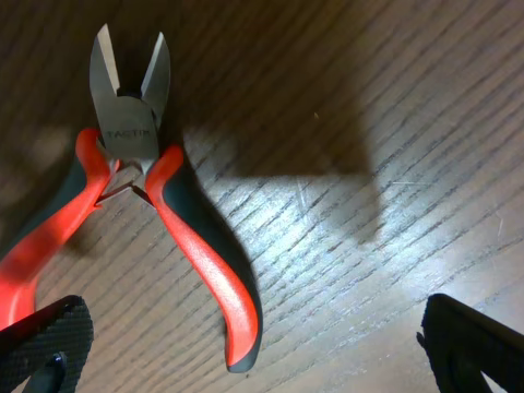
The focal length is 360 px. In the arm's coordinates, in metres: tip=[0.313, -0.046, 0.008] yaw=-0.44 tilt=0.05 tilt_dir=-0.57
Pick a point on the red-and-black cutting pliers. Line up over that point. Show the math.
Red-and-black cutting pliers: at (130, 112)
Where the gripper would land: (247, 295)
Error right in the picture ≈ -0.027 m
Error up in the picture ≈ 0.055 m
Picture right, in the arm's axes = (cos(yaw), sin(yaw)) = (cos(-0.44), sin(-0.44)) = (0.905, -0.426)
Picture up, in the arm's axes = (-sin(yaw), cos(yaw)) = (0.426, 0.905)
Move = error right * picture right + error up * picture up = -0.027 * (0.905, -0.426) + 0.055 * (0.426, 0.905) = (-0.001, 0.061) m
Target = tip + move = (0.313, -0.046) + (-0.001, 0.061) = (0.312, 0.015) m
Distance to move = sqrt((-0.001)^2 + 0.061^2) = 0.061 m
Lined up before moving (within 0.02 m)? 0.061 >= 0.02, so no
